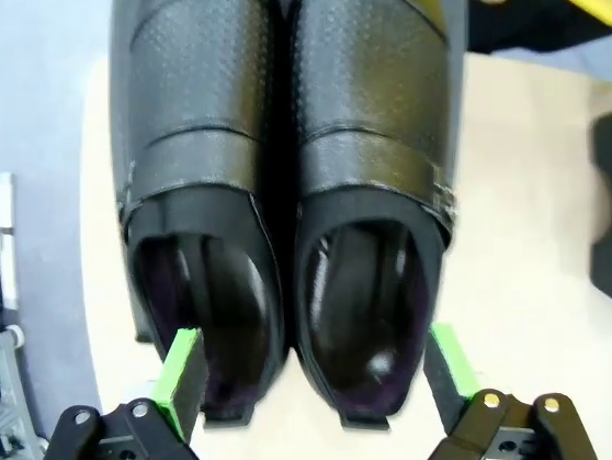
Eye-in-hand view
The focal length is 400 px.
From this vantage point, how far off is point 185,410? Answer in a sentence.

The camera sees point 185,410 at a depth of 11.4 cm.

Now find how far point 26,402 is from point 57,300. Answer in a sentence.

Point 26,402 lies at a distance from point 57,300 of about 53.2 cm.

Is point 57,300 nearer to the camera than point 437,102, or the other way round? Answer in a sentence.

Measured from the camera, the closer of point 437,102 and point 57,300 is point 437,102.

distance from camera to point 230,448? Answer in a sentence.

Looking through the camera, point 230,448 is about 33.1 cm away.

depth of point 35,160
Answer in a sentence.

From the viewpoint of this photo, point 35,160 is 119.5 cm away.

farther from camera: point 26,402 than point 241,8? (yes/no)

Yes.

